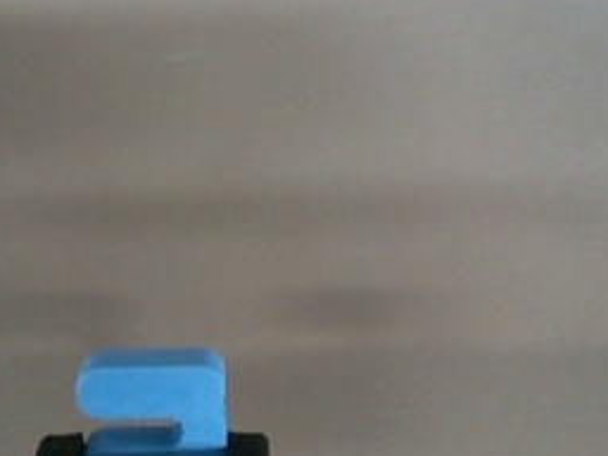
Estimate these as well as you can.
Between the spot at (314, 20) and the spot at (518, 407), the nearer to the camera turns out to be the spot at (314, 20).
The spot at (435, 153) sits 19 cm from the camera.
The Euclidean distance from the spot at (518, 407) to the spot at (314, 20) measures 10 cm.
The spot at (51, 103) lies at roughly 19 cm from the camera.
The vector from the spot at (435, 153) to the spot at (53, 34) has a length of 8 cm.
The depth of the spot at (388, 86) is 19 cm.
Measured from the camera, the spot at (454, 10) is 18 cm away.
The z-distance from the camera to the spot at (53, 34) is 18 cm.
